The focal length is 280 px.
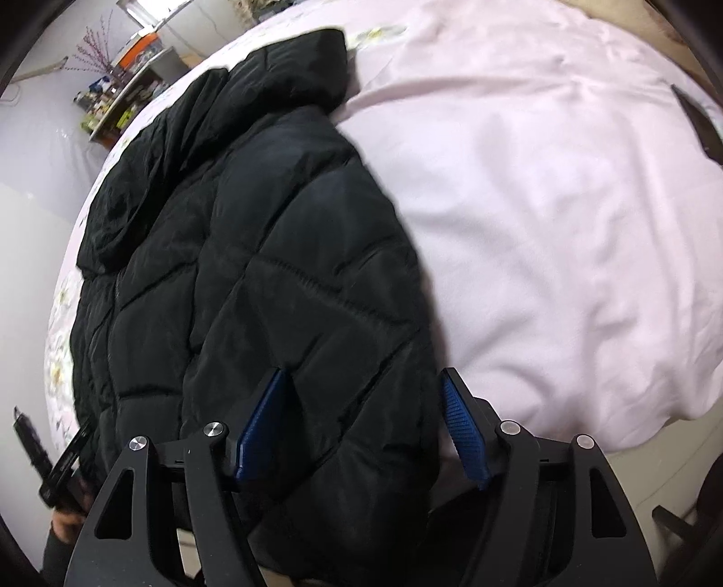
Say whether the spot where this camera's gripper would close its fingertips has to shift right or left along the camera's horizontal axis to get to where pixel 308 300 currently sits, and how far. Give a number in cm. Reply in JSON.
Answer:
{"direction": "left", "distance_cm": 2.2}

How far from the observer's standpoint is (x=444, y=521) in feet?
0.280

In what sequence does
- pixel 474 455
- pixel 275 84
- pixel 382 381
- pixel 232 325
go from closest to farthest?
pixel 474 455, pixel 382 381, pixel 232 325, pixel 275 84

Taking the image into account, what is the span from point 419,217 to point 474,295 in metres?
0.048

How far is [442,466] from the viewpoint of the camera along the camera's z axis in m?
0.095

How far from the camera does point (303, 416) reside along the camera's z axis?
0.101 meters

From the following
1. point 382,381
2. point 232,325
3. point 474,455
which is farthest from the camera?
point 232,325

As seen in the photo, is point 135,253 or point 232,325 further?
point 135,253

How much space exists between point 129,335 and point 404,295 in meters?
0.190

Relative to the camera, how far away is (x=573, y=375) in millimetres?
86

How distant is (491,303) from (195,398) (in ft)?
0.470

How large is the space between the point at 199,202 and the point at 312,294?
12.0 centimetres

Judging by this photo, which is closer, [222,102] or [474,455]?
[474,455]

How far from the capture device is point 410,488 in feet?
0.268

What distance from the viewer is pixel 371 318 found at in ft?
0.333

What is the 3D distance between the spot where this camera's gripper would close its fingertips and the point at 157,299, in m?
0.138

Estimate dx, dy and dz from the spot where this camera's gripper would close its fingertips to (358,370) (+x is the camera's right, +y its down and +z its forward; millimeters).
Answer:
(-2, -12, -32)

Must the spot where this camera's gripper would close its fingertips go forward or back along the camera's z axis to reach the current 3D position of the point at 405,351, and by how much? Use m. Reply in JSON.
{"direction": "back", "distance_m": 0.033}

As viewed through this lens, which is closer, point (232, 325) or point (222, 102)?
point (232, 325)

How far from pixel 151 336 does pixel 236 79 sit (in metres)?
0.245

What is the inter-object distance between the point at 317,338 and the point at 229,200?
0.099m

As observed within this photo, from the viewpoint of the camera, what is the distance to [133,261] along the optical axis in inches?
6.80

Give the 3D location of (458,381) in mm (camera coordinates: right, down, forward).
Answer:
(36, 29, 93)

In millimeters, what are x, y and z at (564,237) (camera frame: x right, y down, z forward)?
(94, -30, 100)

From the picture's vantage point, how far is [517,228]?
109 mm

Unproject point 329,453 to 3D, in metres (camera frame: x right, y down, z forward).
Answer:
(-0.011, 0.057, 0.093)

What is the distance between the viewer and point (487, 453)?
6.2 cm
